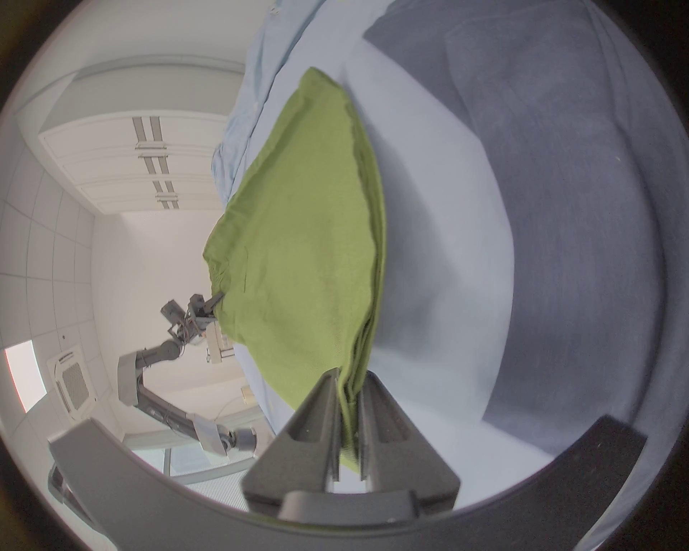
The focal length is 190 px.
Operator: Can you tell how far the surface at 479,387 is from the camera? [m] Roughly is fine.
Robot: 0.07 m
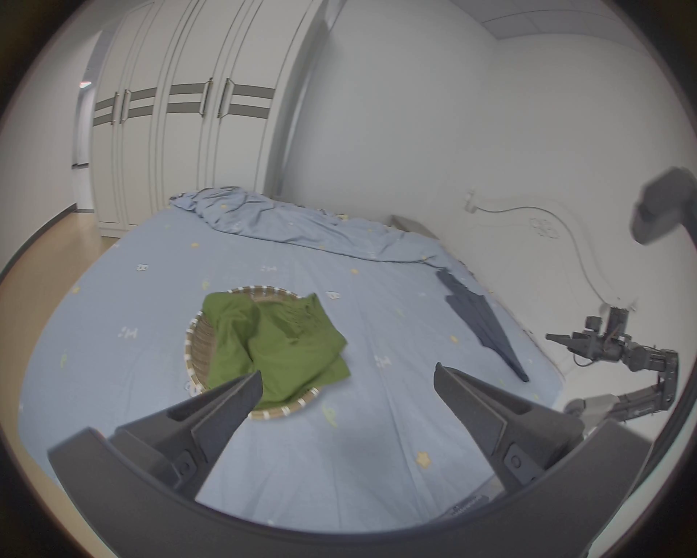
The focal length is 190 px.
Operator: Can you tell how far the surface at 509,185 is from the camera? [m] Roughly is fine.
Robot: 1.01 m
